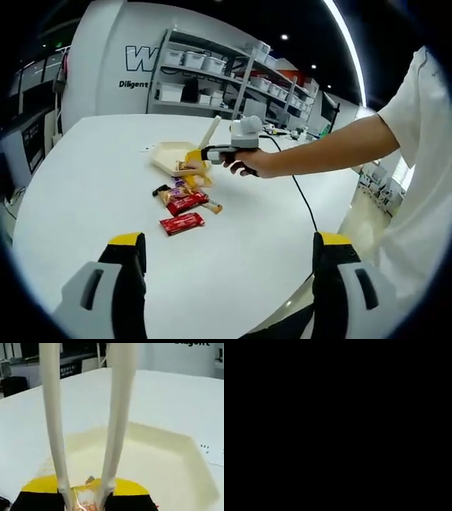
Q1. Which one is more in the foreground, pixel (121, 498) or the cream container at pixel (179, 469)? Format: JSON
A1. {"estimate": "pixel (121, 498)"}

Q2. whats closer to the camera pixel (93, 408) or pixel (146, 456)
Format: JSON
A2. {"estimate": "pixel (146, 456)"}

Q3. Determine the distance from the cream container at pixel (179, 469) to pixel (121, 498). (in millimeters) No need to be exact. Format: JSON
A3. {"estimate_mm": 155}

Q4. distance pixel (146, 456) and pixel (177, 482)
(in millimeters) No need to be exact. Format: JSON
A4. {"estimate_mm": 65}

Q5. From pixel (155, 494), how far is pixel (25, 377)? (in millimeters) No need to be exact. Format: JSON
A5. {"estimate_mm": 2497}

Q6. I'd like the distance from the camera to pixel (188, 366). (in millimeters) No need to be exact. Format: JSON
A6. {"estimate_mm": 2128}

Q7. Along the viewing direction, how far away is pixel (177, 482)? (in millimeters) No need to be exact. Format: JSON
A7. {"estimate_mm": 190}

Q8. Estimate the camera's range to pixel (155, 494). (in millimeters) No need to be exact. Format: JSON
A8. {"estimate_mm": 180}

